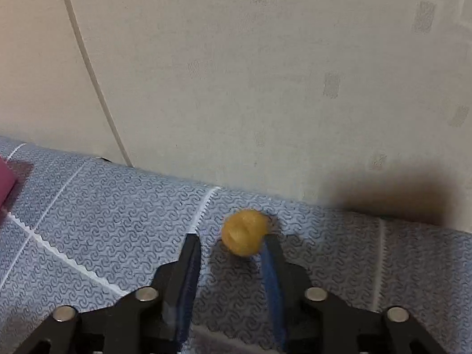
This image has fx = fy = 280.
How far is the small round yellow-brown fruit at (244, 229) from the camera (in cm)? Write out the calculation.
Actual span ≈ 2.5 cm
Opposite edges: (232, 253), (255, 210)
Span in the image = sqrt((255 - 232)^2 + (253 - 210)^2) = 49 px
Depth = focal length * actual span / span in the image = 280 * 2.5 / 49 = 14.3 cm
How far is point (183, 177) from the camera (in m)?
0.20
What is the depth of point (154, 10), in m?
0.11
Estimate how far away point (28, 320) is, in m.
0.12
